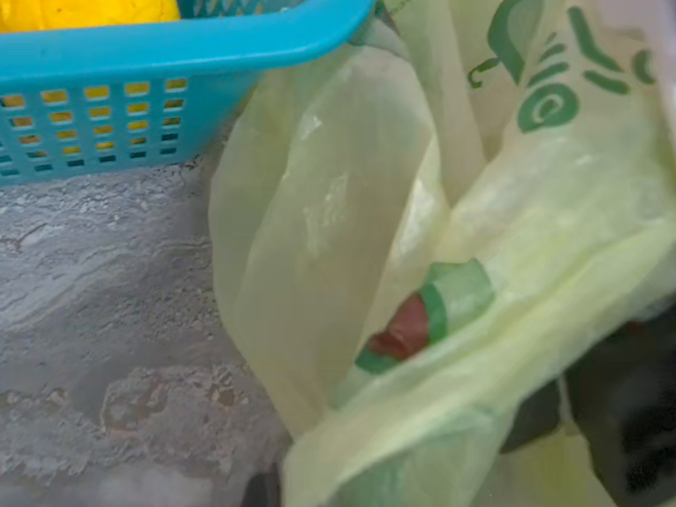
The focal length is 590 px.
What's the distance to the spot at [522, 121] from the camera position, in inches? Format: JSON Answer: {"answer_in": 5.0}
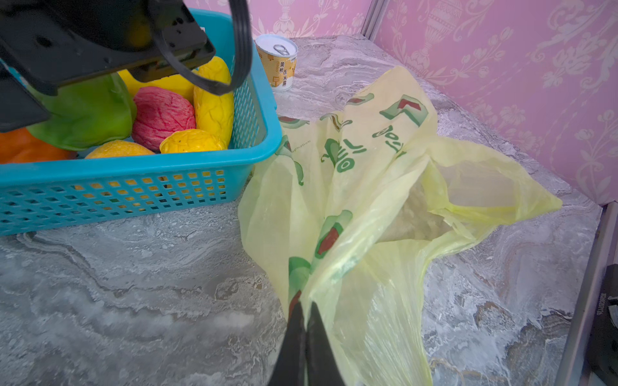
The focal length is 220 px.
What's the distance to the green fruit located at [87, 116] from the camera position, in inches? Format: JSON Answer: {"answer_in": 7.1}
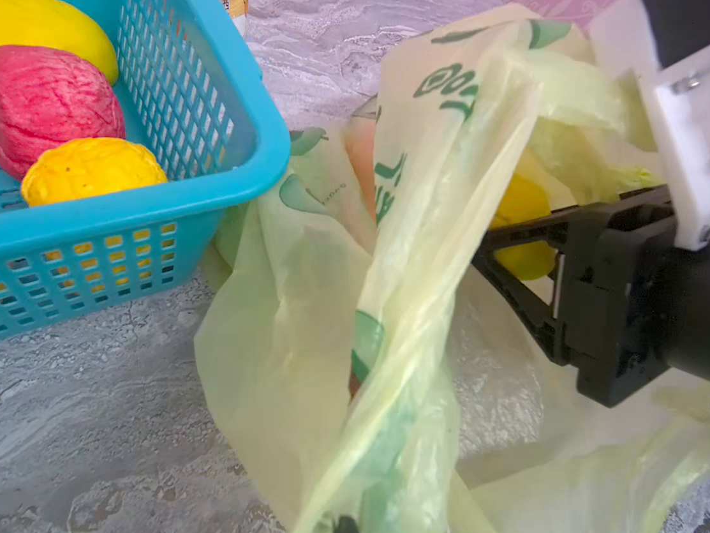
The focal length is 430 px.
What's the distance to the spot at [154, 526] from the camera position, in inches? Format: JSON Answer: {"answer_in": 7.0}
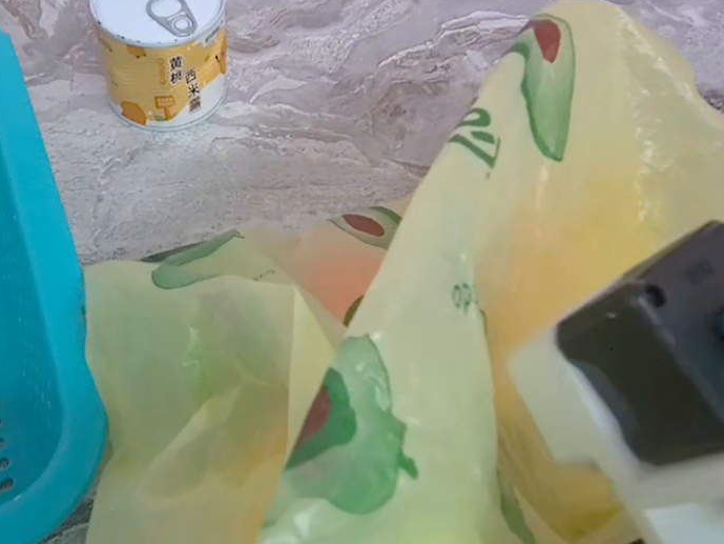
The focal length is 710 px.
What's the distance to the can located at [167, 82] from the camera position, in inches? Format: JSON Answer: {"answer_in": 14.7}
